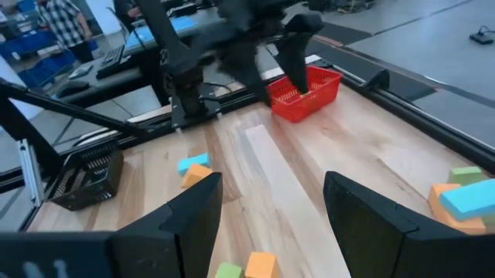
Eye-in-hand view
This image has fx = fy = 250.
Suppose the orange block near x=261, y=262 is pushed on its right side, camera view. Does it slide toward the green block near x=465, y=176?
no
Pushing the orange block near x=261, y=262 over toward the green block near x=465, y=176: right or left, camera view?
right
